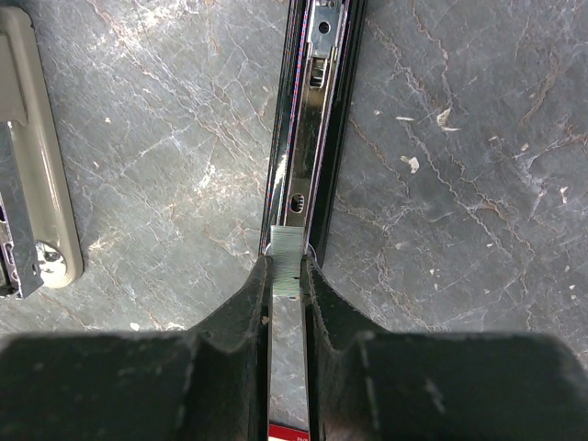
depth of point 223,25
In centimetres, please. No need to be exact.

16 centimetres

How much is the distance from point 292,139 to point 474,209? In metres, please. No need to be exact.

0.10 metres

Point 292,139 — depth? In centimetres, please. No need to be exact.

15 centimetres

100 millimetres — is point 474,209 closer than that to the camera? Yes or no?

no

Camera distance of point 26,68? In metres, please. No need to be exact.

0.17 metres

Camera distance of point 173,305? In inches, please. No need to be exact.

9 inches

